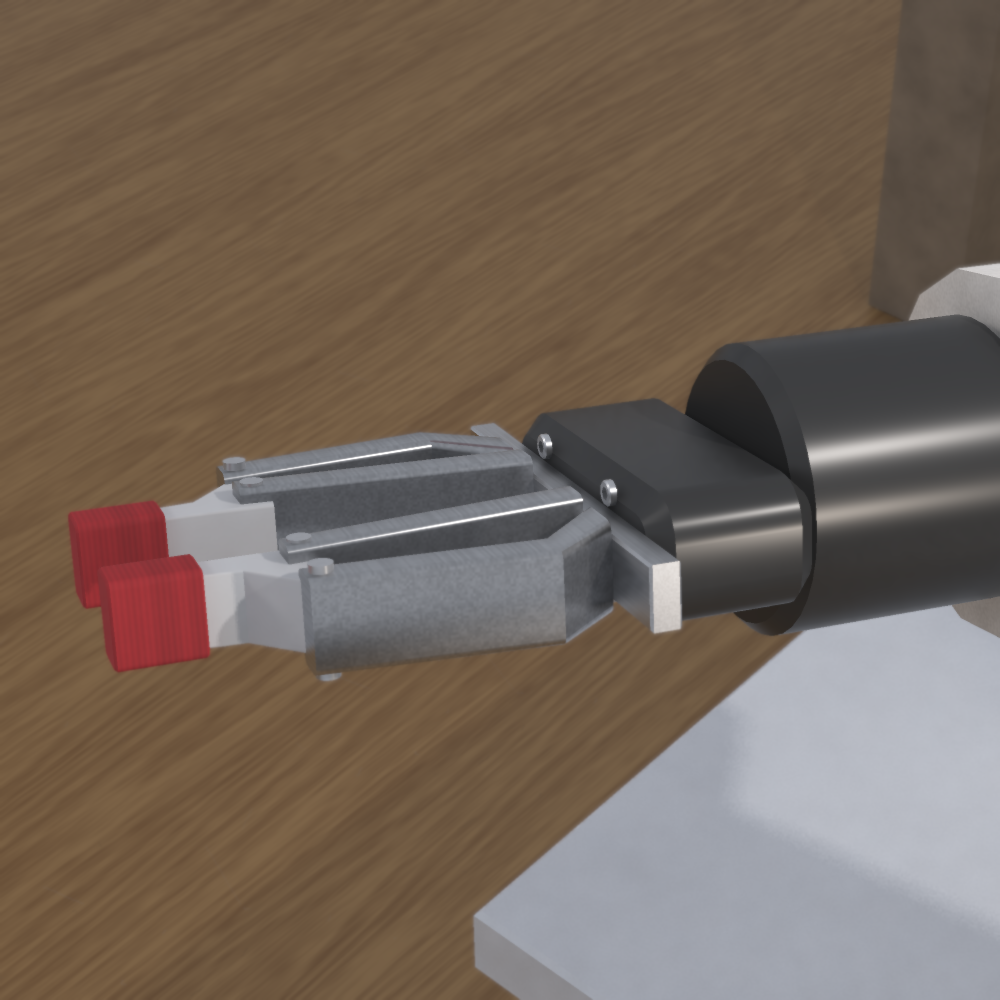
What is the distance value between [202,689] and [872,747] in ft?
3.309

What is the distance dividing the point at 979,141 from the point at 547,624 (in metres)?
1.615

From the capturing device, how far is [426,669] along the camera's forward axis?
171.3cm

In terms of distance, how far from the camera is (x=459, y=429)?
195.2 centimetres

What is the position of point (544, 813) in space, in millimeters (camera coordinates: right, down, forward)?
(32, 228, 1594)

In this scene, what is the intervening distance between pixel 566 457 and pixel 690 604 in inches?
1.90

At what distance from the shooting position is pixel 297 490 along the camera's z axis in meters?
0.418

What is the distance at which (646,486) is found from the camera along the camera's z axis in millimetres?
398

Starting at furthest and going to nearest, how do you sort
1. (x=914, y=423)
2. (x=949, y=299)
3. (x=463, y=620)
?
1. (x=949, y=299)
2. (x=914, y=423)
3. (x=463, y=620)

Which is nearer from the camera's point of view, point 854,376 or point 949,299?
point 854,376

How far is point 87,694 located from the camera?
1.696 metres

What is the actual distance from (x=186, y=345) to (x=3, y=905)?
0.680 metres

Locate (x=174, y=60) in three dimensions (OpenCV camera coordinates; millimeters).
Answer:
(-371, -501, 2495)

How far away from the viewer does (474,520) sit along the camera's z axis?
0.394 m

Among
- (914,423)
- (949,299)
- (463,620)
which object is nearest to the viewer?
(463,620)

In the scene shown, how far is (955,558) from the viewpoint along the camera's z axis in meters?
0.421

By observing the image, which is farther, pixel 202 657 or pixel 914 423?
pixel 914 423

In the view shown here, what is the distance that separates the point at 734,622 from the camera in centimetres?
175.0

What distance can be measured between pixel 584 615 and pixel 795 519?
4.3 centimetres

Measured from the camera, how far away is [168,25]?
100.88 inches

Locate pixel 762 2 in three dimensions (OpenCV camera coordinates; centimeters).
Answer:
(31.0, -58.8, 258.7)

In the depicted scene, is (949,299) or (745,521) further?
(949,299)
